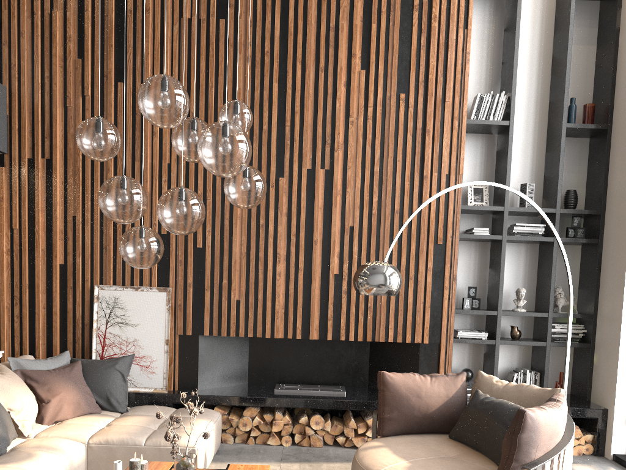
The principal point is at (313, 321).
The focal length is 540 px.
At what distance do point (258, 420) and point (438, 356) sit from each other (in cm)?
184

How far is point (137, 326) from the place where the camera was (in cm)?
508

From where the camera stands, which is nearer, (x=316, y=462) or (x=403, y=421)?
(x=403, y=421)

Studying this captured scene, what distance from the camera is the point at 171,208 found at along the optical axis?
8.47ft

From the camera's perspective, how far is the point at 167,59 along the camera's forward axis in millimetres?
4932

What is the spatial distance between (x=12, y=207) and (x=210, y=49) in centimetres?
238

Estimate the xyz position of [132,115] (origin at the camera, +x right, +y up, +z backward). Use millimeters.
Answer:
(-1687, 1924, -4996)

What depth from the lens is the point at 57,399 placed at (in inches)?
167

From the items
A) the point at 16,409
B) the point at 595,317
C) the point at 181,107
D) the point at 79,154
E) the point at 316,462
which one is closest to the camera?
the point at 181,107

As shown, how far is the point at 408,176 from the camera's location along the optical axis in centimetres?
504

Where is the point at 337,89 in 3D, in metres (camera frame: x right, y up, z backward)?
(0.22, 2.15, -4.95)

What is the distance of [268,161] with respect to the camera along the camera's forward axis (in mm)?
5039

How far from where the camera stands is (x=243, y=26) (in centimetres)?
493

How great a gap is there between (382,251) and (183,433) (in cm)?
248

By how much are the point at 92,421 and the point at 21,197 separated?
2.34 metres

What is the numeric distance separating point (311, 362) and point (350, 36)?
3165 mm

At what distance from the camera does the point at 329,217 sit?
508 cm

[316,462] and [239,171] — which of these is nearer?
[239,171]

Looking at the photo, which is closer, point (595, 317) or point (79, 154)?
point (79, 154)

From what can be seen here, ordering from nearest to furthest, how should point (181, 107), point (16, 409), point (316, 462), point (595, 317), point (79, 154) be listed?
1. point (181, 107)
2. point (16, 409)
3. point (316, 462)
4. point (79, 154)
5. point (595, 317)

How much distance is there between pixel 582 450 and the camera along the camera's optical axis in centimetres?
509

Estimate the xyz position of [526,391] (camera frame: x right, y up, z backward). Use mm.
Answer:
(1550, -501, -3883)

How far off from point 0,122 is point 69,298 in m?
1.69
